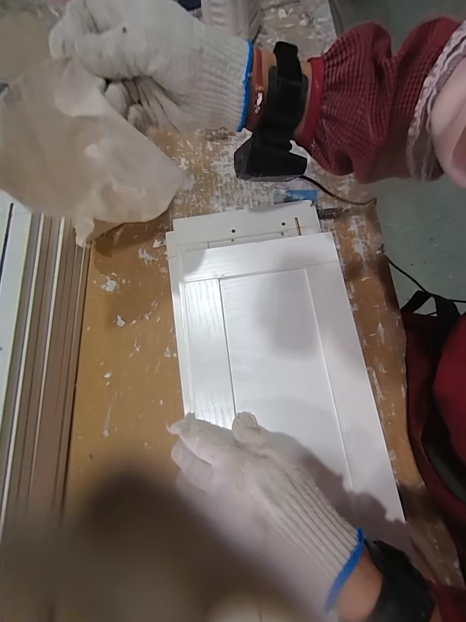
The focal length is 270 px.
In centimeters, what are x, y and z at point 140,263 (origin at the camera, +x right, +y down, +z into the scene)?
(-12.9, -6.4, 39.0)

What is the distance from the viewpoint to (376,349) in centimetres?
33.1

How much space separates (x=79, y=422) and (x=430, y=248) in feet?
4.829

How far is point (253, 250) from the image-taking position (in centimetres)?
31.4

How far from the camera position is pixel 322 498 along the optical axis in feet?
0.584

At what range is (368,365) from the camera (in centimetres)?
32.7

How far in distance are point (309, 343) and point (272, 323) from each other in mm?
46

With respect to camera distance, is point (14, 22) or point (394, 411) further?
point (14, 22)

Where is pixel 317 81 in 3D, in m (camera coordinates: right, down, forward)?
(0.071, -0.186, 0.230)

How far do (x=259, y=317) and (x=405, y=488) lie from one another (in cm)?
25.2

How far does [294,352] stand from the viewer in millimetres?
283

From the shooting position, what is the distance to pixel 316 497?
17.8cm

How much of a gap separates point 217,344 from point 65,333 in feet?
0.678

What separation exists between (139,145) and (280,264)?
17.3 cm

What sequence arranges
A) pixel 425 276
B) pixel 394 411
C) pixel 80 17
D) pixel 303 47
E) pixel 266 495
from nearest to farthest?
pixel 266 495 → pixel 80 17 → pixel 394 411 → pixel 303 47 → pixel 425 276

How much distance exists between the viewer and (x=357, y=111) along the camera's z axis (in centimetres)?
22.0

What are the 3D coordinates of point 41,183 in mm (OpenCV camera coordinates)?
(-169, -111, 251)

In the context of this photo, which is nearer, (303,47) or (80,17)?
(80,17)

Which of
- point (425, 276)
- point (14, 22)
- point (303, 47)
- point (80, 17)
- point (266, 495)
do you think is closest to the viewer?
point (266, 495)

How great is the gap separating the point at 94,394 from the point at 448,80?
17.75 inches

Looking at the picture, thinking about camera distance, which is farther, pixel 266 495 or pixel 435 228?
pixel 435 228

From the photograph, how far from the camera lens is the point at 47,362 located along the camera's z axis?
1.103ft

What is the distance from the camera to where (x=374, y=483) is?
23.3cm
